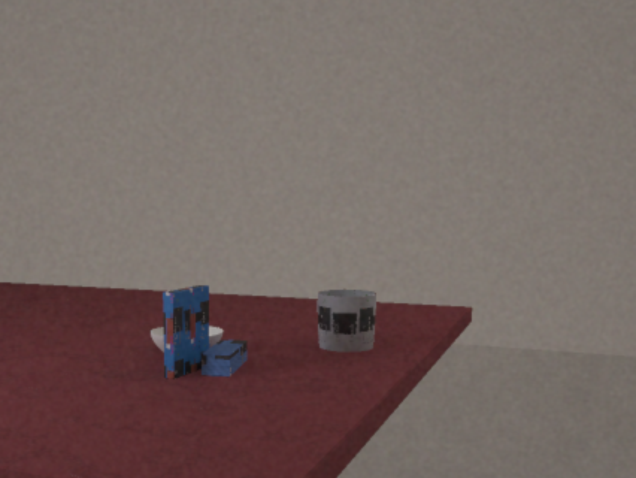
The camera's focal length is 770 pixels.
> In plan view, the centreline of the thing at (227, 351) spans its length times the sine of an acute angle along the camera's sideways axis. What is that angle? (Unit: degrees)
7
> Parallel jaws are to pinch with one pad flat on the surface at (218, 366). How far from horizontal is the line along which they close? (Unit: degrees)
0
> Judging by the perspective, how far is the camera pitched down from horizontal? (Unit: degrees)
3
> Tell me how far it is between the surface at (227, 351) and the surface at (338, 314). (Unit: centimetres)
19.2
